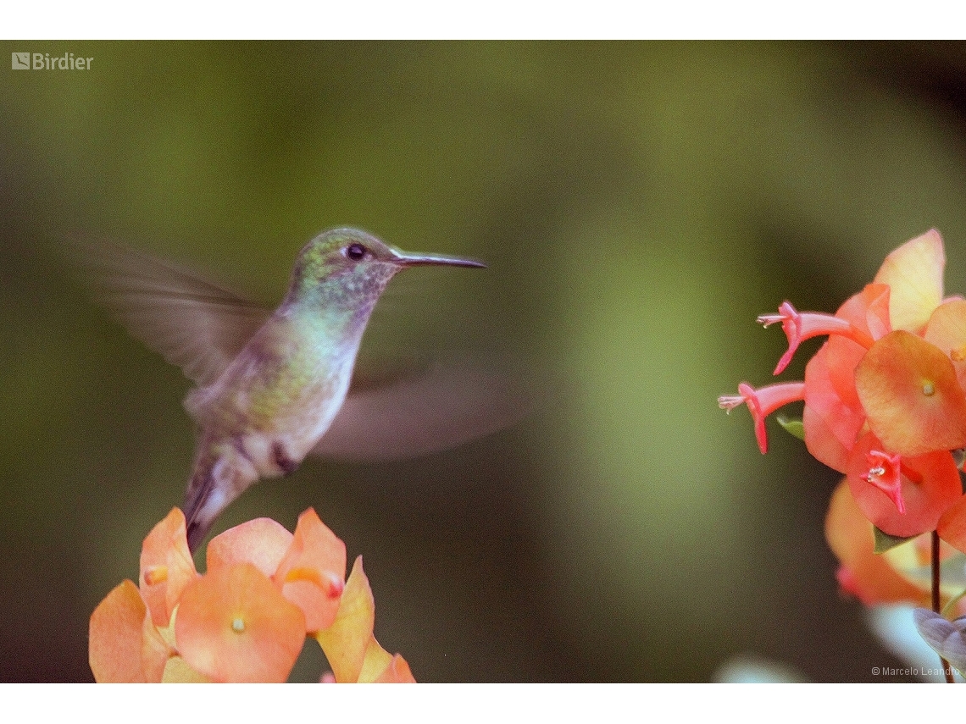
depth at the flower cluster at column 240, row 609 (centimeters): 28.0
